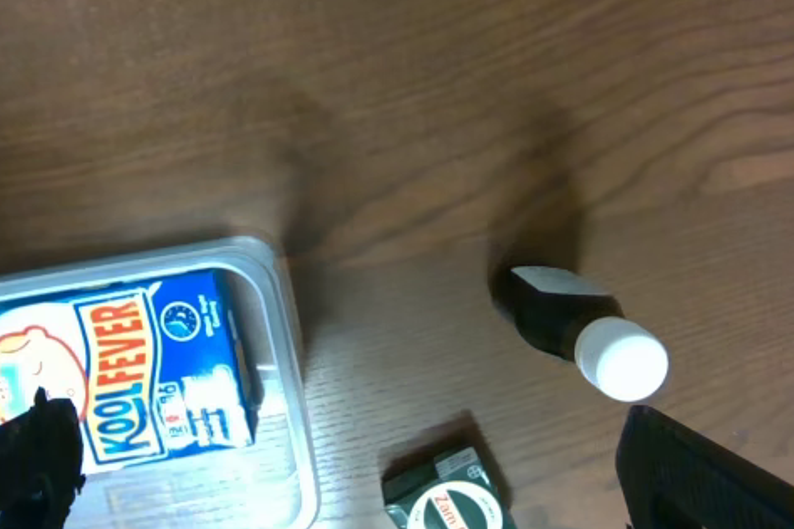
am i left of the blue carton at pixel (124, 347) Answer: No.
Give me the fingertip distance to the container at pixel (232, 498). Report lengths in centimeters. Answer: 28.6 cm.
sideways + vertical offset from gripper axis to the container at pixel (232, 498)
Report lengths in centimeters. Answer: Left 7.5 cm and down 21.5 cm.
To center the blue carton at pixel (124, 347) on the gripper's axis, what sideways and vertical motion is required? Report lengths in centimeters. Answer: Left 12.0 cm and down 9.7 cm.
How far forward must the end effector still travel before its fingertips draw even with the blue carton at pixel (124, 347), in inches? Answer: 6.6 in.
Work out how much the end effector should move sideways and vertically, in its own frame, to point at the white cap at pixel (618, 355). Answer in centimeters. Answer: Right 10.4 cm and down 5.4 cm.
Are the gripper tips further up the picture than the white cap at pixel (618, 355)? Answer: No.
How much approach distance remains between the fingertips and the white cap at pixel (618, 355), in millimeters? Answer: 102 mm.
